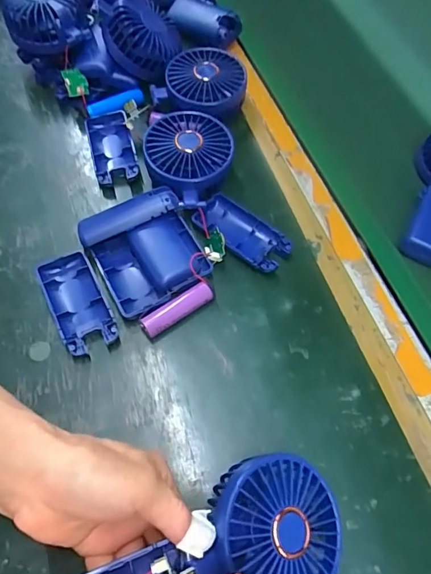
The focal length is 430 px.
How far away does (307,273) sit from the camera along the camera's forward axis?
39.9 cm

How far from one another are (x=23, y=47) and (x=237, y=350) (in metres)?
0.420

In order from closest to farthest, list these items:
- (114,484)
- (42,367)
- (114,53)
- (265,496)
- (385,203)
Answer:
(114,484)
(265,496)
(42,367)
(114,53)
(385,203)

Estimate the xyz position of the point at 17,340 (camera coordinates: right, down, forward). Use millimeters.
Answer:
(-167, 45, 360)

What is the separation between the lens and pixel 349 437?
0.334 m

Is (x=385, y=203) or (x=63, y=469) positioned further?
(x=385, y=203)

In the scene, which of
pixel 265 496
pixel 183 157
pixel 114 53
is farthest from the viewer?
pixel 114 53

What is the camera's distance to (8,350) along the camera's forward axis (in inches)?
14.11

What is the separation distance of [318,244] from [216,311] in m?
0.122

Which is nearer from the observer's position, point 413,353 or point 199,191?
point 413,353

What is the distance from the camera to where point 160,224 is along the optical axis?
0.385 meters

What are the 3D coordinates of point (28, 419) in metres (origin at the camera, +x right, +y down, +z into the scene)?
(-0.105, 0.074, 0.239)

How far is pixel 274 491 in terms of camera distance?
0.862 feet

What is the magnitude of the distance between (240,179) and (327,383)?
222 millimetres

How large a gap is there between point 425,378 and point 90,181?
1.204 feet

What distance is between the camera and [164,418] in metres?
0.334

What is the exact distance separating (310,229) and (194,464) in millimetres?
240

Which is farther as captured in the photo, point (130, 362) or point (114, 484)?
point (130, 362)

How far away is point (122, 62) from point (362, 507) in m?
0.488

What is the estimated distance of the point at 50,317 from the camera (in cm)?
36.3

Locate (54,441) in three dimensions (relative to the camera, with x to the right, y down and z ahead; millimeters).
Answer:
(-87, 83, 230)

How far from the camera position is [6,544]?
11.46 inches

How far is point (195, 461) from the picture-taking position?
0.321m
